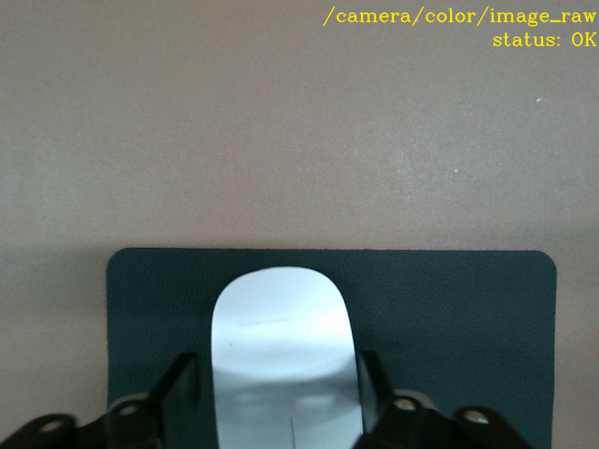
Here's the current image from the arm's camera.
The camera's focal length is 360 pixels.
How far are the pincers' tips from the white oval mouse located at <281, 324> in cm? 2.7 cm
